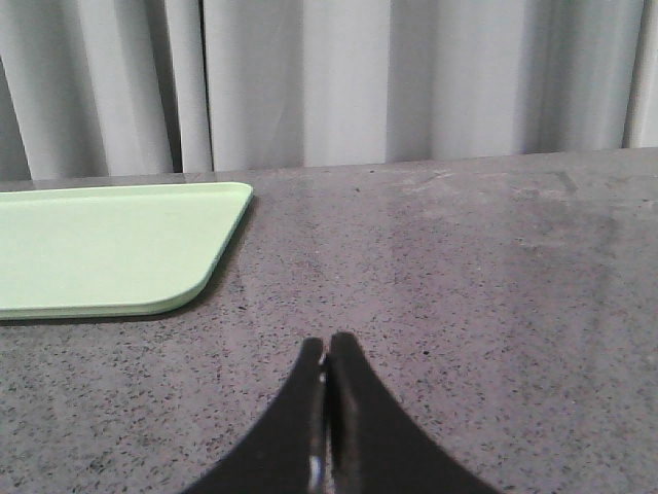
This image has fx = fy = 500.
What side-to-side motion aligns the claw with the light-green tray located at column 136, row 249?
left 16.6 centimetres
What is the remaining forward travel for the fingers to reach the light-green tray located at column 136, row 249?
approx. 29.9 centimetres
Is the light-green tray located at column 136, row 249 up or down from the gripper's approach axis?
down
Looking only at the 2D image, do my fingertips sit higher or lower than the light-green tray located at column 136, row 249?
lower
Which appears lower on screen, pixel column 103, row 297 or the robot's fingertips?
the robot's fingertips
